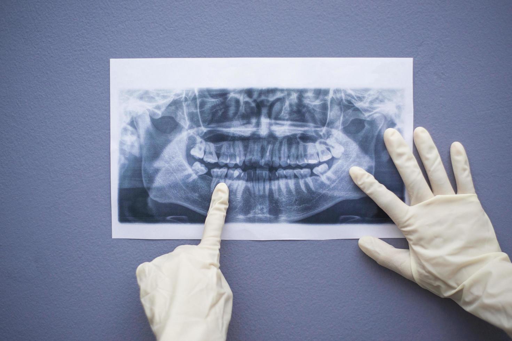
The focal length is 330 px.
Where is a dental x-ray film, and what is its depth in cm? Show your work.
Location: (255, 146)
Edge pixels: (112, 152), (411, 135)
Size in the image = sqrt((411 - 112)^2 + (152 - 135)^2) = 299 px
True size ≈ 29.5 cm
Depth = focal length * true size / size in the image = 330 * 29.5 / 299 = 32.6 cm
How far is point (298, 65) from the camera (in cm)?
32.4
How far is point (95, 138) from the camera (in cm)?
32.9
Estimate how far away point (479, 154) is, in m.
0.325
